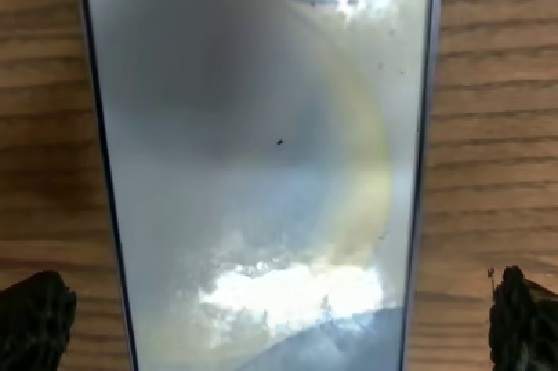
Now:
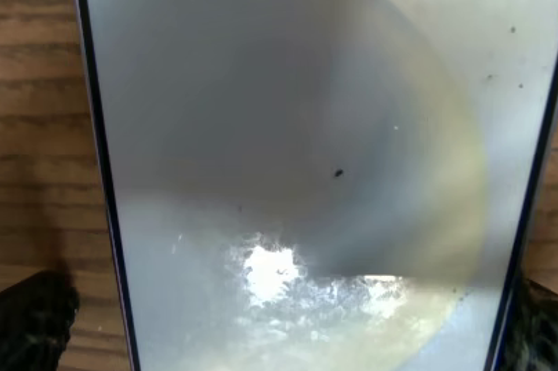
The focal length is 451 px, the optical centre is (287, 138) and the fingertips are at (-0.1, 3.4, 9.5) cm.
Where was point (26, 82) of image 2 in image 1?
[25, 88]
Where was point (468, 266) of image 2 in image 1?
[384, 210]
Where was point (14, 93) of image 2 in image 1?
[15, 97]
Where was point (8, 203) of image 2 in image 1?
[9, 189]
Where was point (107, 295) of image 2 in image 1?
[94, 263]
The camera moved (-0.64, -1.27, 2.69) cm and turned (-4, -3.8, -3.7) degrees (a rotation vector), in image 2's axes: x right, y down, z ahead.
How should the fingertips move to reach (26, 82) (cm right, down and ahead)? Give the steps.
In image 1: (25, 88)
Lens distortion: small
Corrected for the turn = (25, 88) rotated by (4, 3.8, 3.7) degrees = (66, 43)
Parallax in x = 66 - 26 = 40 px
Pixels from centre = 66 - 287 = -221 px
Depth = (focal length * move right - pixels from centre * move ahead) / parallax = (451 * (-0.64) - (-221) * 2.69) / 40 = (-288.64 - (-594.49)) / 40 = 305.85 / 40 = 7.6 cm
Right of the camera = (x - centre x) * depth / focal length = (26 - 287) * 7.6 / 451 = -4.4 cm
Down from the camera = (y - centre y) * depth / focal length = (82 - 138) * 7.6 / 451 = -0.9 cm
From the fingertips = (right, down, depth) - fingertips = (-4.4, -0.9, 7.6) - (-0.1, 3.4, 9.5) = (-4.3, -4.3, -1.9) cm
Is that point where the fingertips would close? no
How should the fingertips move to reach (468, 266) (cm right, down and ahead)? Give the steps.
In image 1: (384, 210)
Lens distortion: small
Corrected for the turn = (384, 210) rotated by (4, 3.8, 3.7) degrees = (411, 186)
Parallax in y = 186 - 266 = -80 px
Pixels from centre = 186 - 138 = 48 px
Depth = (focal length * move down - pixels from centre * move ahead) / parallax = (451 * (-1.27) - 48 * 2.69) / (-80) = (-572.77 - 129.12) / (-80) = -701.89 / (-80) = 8.8 cm
Right of the camera = (x - centre x) * depth / focal length = (468 - 287) * 8.8 / 451 = 3.5 cm
Down from the camera = (y - centre y) * depth / focal length = (266 - 138) * 8.8 / 451 = 2.5 cm
From the fingertips = (right, down, depth) - fingertips = (3.5, 2.5, 8.8) - (-0.1, 3.4, 9.5) = (3.6, -0.9, -0.7) cm
Is that point where the fingertips would close? maybe
